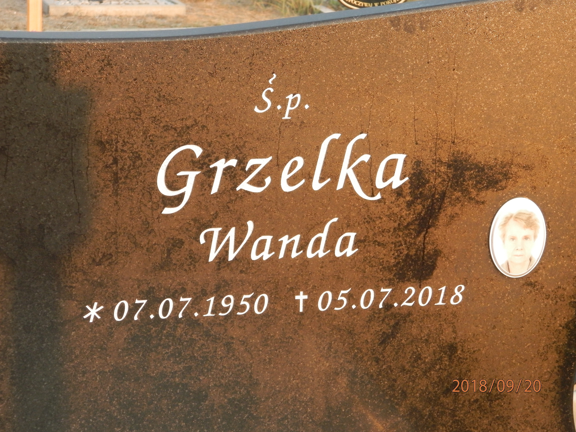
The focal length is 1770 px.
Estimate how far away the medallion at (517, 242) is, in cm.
320.1
